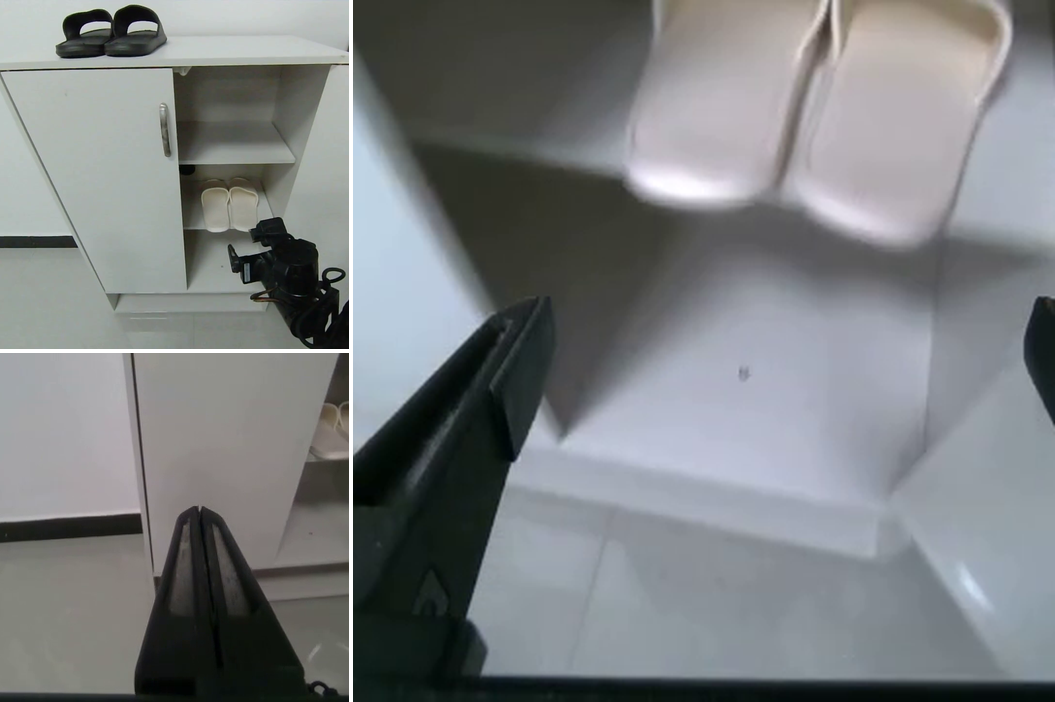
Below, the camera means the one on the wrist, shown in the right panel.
Does the gap between the lens and point (919,388) exceed 21 cm? (Y/N)
Y
Based on this photo, what's the distance between point (554,566) and point (420,38)?
38.3 cm
Which object lies further away from the lens, point (547,271) or point (502,49)?
point (547,271)
